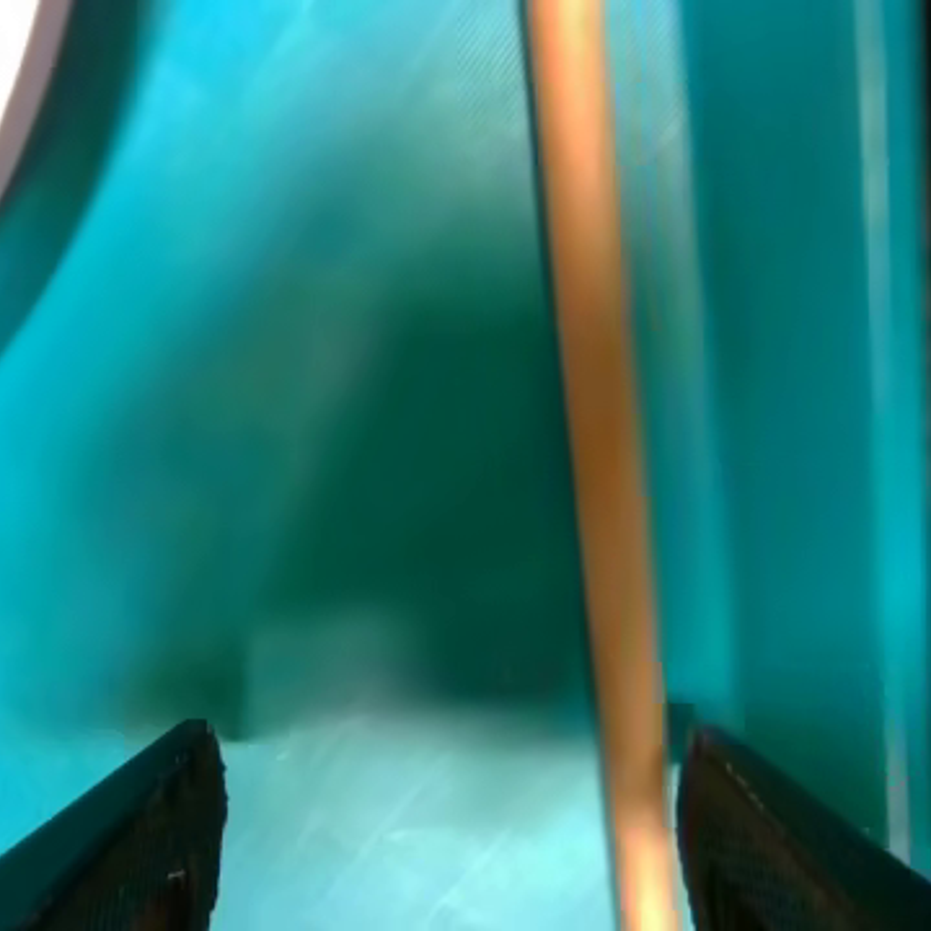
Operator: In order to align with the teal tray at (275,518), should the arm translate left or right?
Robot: The answer is left.
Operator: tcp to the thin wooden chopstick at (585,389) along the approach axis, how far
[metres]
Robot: Around 0.017 m to go.
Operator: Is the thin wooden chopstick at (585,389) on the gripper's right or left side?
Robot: Right, that's it.
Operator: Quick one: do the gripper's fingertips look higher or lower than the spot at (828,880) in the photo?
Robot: The gripper's fingertips are higher in the photo.
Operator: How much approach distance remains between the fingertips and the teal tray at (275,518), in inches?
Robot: The teal tray at (275,518): 0.7 in.
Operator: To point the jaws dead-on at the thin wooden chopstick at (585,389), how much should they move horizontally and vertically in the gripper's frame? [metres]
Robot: Shift 0.016 m right and 0.039 m up.
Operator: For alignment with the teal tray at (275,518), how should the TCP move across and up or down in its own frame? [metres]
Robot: Move 0.020 m left and 0.023 m up.
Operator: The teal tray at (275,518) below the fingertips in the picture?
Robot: No.
